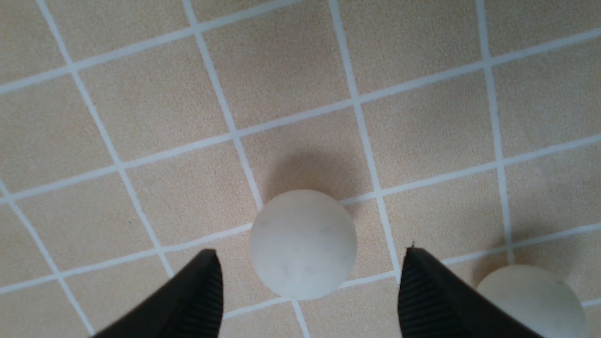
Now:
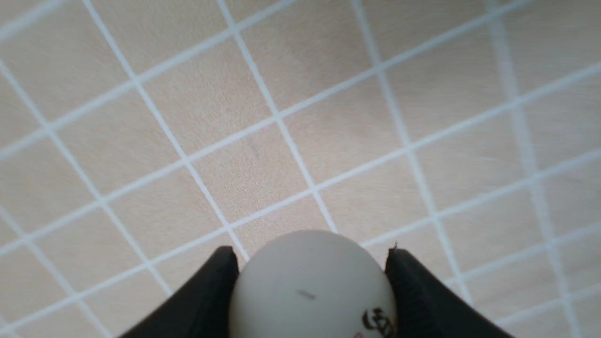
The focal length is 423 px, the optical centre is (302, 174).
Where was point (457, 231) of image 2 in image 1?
out of view
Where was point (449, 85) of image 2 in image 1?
out of view
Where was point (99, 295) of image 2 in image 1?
out of view
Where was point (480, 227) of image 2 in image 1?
out of view
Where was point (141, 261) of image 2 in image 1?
out of view
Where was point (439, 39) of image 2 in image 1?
out of view
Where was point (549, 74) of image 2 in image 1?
out of view
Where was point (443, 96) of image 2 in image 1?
out of view
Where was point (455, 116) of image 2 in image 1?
out of view
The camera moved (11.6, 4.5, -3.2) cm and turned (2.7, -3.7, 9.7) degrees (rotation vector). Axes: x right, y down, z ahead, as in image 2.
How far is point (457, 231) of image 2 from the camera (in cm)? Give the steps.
Match in image 1: out of view, so can't triangulate
Depth ≈ 22.3 cm
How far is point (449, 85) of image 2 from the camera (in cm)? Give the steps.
Match in image 1: out of view, so can't triangulate
Depth ≈ 19.3 cm
